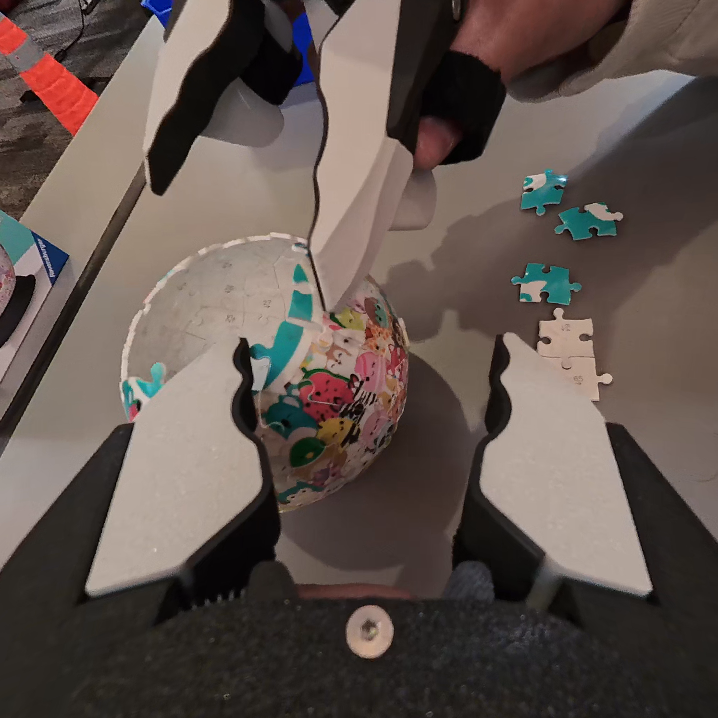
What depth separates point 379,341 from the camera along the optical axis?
15.1 centimetres

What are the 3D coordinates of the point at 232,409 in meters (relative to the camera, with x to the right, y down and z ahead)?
(-0.029, 0.012, 0.092)

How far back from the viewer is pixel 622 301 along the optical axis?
0.722 ft

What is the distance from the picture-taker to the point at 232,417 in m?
0.090

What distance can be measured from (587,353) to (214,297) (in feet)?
0.646

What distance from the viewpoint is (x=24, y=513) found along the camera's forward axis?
299 mm

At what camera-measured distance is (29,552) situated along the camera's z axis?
2.52 inches

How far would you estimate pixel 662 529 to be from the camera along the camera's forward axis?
6.2 centimetres

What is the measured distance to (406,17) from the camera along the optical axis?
10.4 cm

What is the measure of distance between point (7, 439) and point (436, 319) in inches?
14.38

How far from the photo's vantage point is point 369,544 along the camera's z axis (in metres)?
0.213

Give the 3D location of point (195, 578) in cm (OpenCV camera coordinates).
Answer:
(-2.5, 3.4, 6.2)

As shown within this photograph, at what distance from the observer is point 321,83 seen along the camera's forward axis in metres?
0.120

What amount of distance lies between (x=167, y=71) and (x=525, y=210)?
221 millimetres

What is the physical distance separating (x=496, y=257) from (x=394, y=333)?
0.137 metres

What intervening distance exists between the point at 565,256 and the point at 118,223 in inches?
16.81

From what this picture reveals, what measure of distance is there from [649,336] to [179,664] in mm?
249

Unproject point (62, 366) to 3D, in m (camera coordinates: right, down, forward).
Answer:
(-0.258, 0.006, 0.353)
